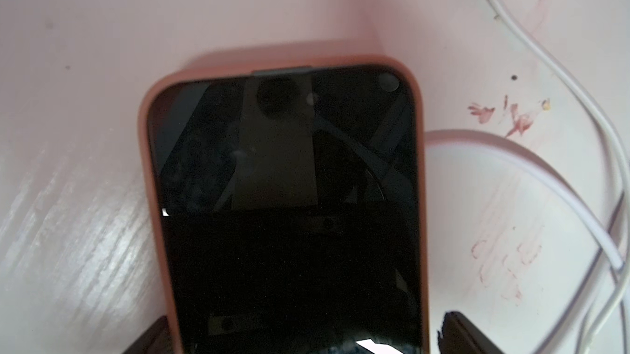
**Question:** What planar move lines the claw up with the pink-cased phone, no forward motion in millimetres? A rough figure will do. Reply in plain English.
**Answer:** Move the gripper 24 mm left and 68 mm up.

